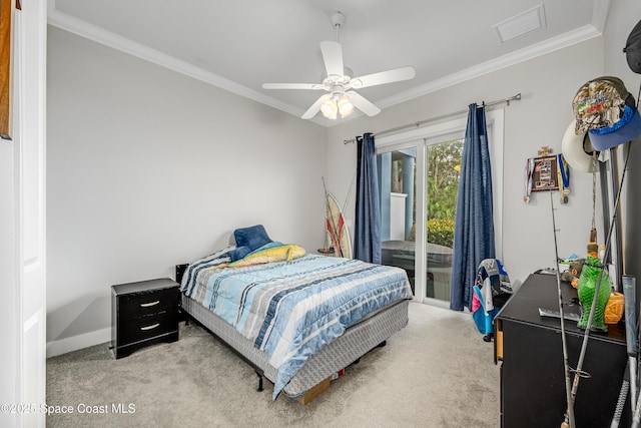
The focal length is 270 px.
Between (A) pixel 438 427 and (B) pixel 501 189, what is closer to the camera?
(A) pixel 438 427

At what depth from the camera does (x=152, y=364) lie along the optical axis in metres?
2.13

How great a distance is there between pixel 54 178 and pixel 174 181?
3.08ft

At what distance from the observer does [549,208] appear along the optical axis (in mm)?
2602

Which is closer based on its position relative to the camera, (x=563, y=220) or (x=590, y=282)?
(x=590, y=282)

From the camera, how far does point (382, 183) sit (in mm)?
4074

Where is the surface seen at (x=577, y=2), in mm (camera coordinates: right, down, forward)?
(1988, -1635, 2094)

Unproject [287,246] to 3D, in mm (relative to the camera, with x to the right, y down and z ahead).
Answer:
(-395, 389, 3283)

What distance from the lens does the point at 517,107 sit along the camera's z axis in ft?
9.17

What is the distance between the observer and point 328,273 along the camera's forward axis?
246cm

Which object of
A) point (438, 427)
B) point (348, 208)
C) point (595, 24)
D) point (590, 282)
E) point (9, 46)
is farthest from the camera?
point (348, 208)

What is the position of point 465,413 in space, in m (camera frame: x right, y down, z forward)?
(0.87, 1.19, 1.62)

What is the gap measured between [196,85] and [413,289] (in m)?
3.75

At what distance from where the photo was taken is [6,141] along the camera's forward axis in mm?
721

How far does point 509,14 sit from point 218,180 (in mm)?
3243

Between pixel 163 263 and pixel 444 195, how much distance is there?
3.37 metres

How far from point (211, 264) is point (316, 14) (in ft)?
8.19

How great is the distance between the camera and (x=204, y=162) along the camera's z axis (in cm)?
319

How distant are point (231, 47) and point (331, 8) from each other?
1.12 metres

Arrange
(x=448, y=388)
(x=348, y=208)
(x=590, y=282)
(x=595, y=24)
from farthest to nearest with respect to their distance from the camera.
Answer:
1. (x=348, y=208)
2. (x=595, y=24)
3. (x=448, y=388)
4. (x=590, y=282)

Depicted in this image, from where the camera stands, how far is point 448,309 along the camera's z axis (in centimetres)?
334

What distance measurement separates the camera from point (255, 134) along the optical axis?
3.70 meters

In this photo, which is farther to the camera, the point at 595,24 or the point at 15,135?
the point at 595,24
